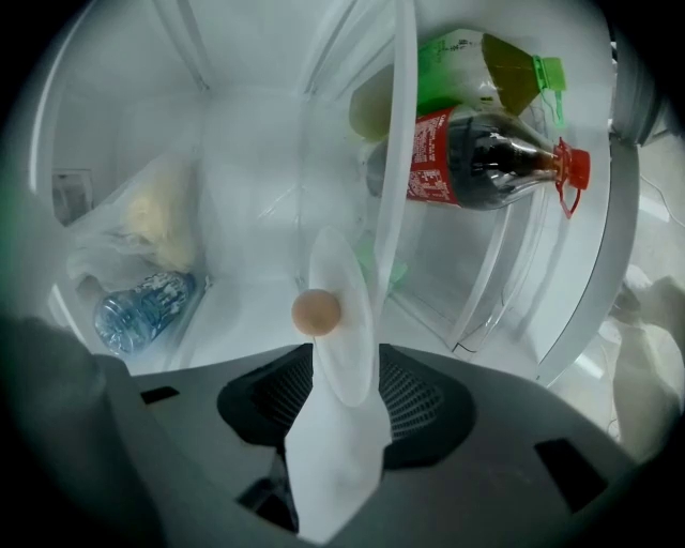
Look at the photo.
In this picture, how far from the camera is the spot at x=259, y=305? Round it. Tell me briefly.
Answer:
It's about 26 centimeters away.
In this picture, how far from the camera is the spot at x=284, y=187? Round it. Tell me briefly.
Answer:
It's about 28 centimeters away.
In this picture, how far from the camera is the brown egg near x=317, y=313? Round it. Tell me briefly.
Answer:
It's about 13 centimeters away.
